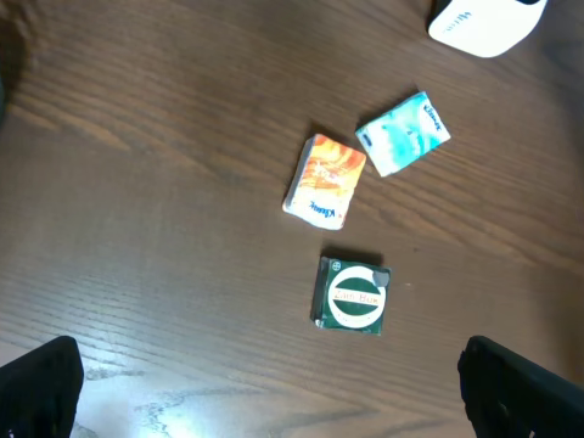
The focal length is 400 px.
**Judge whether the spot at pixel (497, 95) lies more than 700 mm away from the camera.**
No

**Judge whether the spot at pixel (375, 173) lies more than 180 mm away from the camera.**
Yes

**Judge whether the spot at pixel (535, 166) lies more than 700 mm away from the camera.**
No

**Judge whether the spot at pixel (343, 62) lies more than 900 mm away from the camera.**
No

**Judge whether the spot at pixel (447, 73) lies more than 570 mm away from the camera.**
No

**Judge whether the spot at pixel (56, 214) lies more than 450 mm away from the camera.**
No

